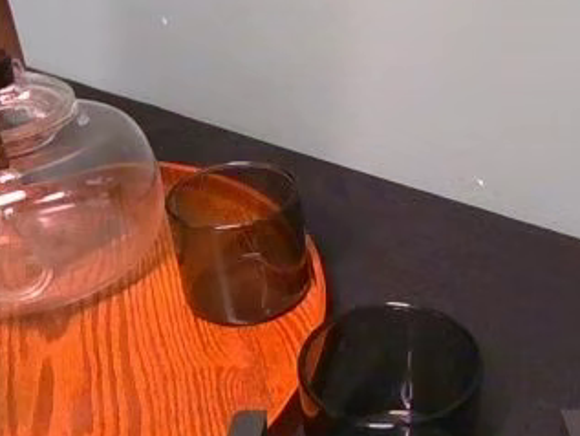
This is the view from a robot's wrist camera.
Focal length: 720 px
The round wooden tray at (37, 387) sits 33.9 cm from the camera.
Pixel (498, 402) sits 30.0 cm from the camera.
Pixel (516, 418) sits 29.0 cm from the camera.
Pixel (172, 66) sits 61.2 cm from the camera.
